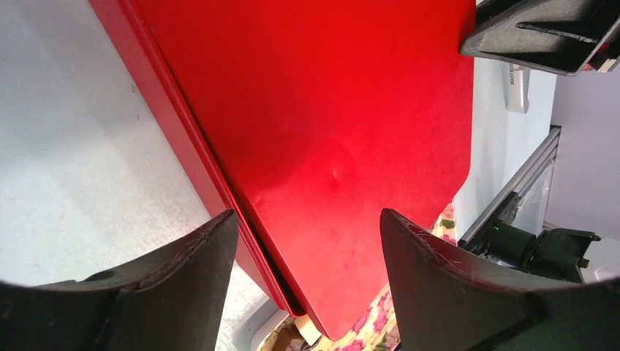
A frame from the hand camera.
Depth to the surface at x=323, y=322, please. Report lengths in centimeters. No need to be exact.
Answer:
20 cm
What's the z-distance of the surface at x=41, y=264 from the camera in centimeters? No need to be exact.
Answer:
16 cm
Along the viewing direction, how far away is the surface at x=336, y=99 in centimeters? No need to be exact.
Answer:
16 cm
